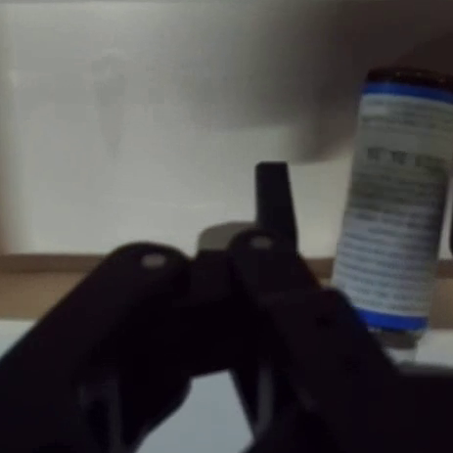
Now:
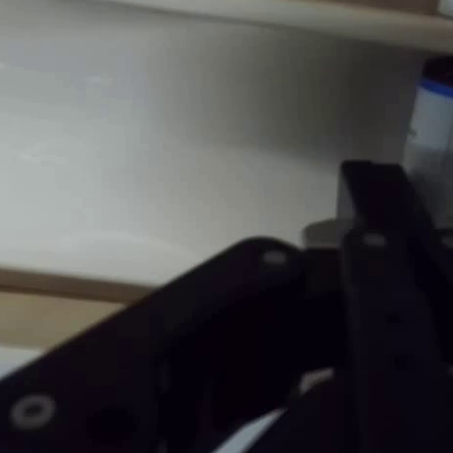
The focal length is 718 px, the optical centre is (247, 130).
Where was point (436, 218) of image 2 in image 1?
on the gripper
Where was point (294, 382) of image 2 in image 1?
on the gripper
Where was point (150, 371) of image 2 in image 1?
on the gripper
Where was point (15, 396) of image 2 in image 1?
on the gripper
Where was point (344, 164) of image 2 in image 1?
on the gripper
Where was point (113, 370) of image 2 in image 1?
on the gripper
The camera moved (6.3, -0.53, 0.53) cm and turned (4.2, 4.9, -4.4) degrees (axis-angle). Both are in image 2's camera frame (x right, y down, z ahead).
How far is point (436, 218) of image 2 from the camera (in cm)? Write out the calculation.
In image 1: it moves with the camera, so can't triangulate
Depth ≈ 16.5 cm
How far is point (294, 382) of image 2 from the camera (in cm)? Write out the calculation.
In image 1: it moves with the camera, so can't triangulate
Depth ≈ 12.5 cm
